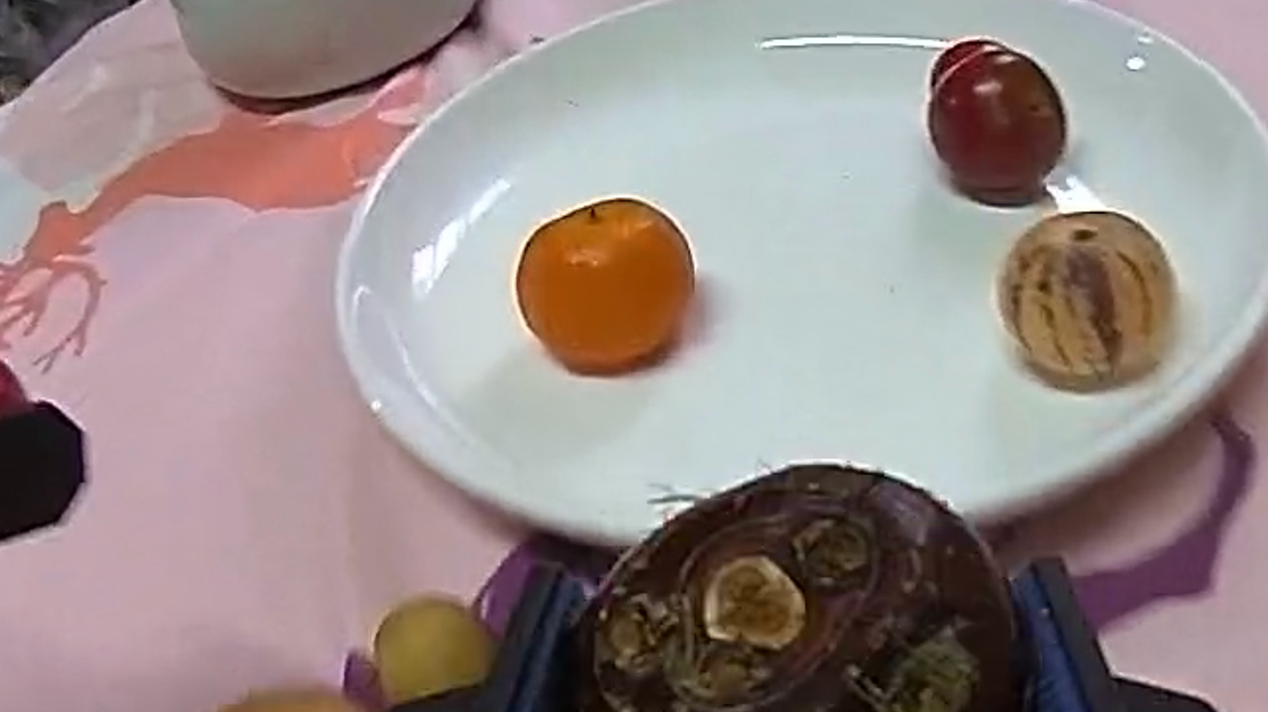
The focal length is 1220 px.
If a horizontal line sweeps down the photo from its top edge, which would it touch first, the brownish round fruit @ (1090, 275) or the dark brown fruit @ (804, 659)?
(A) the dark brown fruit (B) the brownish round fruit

B

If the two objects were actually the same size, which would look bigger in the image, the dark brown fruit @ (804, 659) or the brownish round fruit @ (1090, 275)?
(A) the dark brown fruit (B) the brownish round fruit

A

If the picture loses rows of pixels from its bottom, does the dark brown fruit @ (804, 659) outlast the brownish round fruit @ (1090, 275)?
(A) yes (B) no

B

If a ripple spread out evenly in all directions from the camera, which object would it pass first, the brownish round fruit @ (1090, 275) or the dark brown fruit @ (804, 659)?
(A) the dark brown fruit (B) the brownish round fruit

A

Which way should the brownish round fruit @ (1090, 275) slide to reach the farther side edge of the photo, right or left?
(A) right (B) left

B

